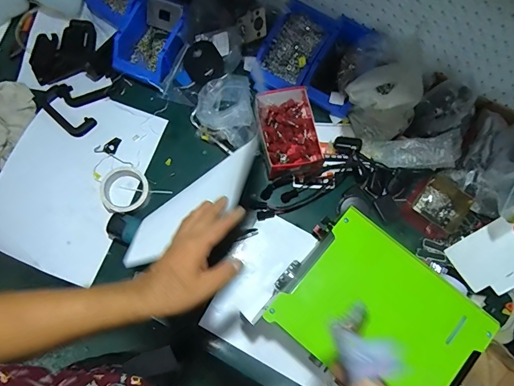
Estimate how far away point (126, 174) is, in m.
0.723
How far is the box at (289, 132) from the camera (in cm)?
75.5
